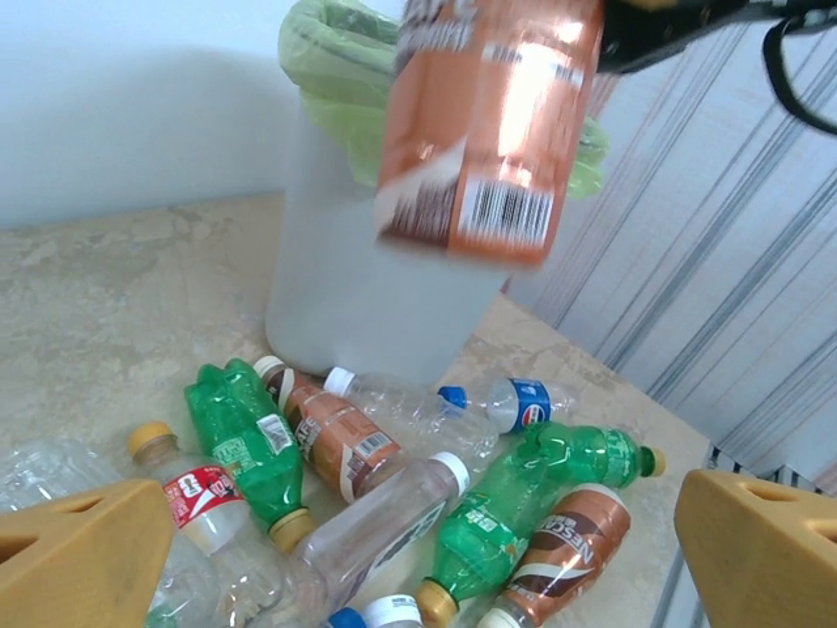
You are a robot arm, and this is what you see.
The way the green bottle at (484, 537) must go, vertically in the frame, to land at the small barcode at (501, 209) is up.
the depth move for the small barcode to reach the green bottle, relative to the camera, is farther
